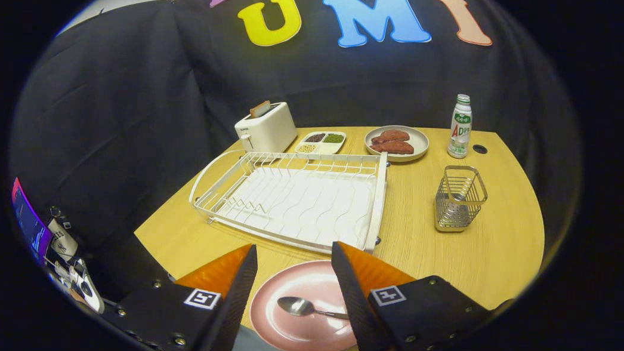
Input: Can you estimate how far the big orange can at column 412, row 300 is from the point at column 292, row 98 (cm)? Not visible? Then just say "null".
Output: null
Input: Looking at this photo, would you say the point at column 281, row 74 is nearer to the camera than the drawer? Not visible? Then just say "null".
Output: null
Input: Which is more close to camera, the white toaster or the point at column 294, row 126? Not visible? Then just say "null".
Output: The white toaster
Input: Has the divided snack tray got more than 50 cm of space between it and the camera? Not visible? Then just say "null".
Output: Yes
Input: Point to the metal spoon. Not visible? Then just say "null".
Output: column 302, row 307
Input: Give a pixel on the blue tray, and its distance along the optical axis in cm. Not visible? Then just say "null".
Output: null
